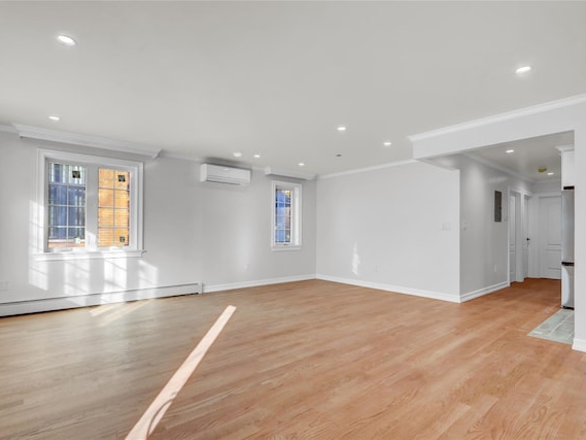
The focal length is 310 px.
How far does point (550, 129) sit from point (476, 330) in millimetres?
2366

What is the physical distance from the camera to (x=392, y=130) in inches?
164

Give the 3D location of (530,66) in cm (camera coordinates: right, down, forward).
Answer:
(194, -125, 250)

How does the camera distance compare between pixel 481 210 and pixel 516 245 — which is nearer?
pixel 481 210

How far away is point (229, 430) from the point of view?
184 centimetres

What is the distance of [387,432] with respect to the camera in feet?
5.97

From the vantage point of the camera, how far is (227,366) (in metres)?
2.72

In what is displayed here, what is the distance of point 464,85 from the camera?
2851 millimetres

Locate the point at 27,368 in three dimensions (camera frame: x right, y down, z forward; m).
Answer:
(-2.24, 1.25, 2.70)

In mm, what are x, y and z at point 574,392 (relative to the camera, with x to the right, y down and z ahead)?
(2088, 1276, 2274)

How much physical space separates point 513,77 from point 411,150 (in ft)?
8.22

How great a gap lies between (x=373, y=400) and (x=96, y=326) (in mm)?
3410

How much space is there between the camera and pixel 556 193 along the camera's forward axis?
7.69 metres

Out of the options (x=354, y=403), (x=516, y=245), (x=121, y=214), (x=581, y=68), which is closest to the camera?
(x=354, y=403)

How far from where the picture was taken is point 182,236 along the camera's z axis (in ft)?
18.7

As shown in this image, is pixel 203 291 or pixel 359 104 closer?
pixel 359 104

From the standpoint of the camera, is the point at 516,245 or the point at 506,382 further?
the point at 516,245

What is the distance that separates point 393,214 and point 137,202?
15.3 ft

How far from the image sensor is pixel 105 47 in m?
2.37

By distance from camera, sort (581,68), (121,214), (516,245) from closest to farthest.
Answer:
(581,68), (121,214), (516,245)

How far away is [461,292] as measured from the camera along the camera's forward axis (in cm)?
513

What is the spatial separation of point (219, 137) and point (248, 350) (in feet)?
9.94

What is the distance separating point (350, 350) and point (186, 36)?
9.86ft
